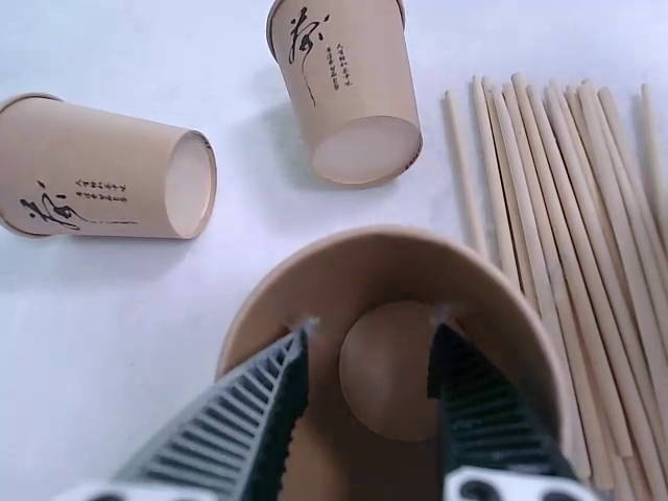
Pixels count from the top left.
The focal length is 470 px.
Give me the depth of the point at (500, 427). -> 8.9 centimetres
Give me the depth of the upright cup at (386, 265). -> 14.0 centimetres
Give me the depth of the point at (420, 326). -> 16.2 centimetres
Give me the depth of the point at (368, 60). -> 20.8 centimetres
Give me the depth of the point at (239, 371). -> 10.8 centimetres
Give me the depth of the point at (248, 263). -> 23.2 centimetres
